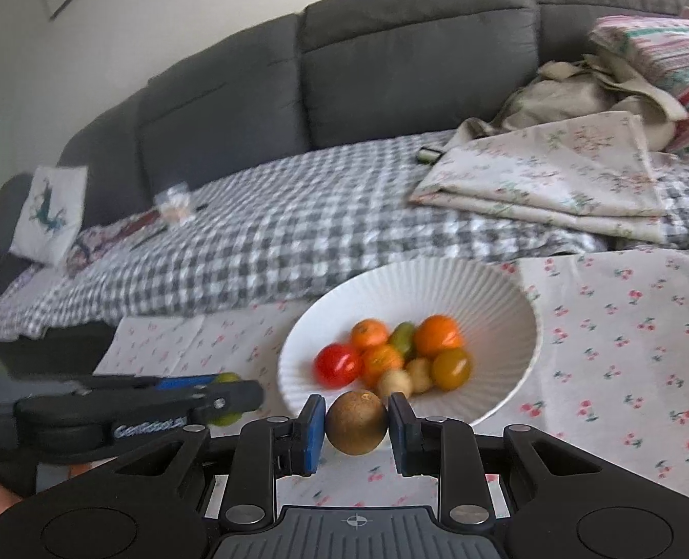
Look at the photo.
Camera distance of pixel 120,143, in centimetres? about 109.0 cm
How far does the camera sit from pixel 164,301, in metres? about 0.534 m
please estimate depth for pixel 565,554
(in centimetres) about 3.8 cm
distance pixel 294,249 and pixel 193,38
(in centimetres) about 110.0 cm
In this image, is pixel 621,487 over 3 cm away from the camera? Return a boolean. true
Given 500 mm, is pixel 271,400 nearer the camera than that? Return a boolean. true
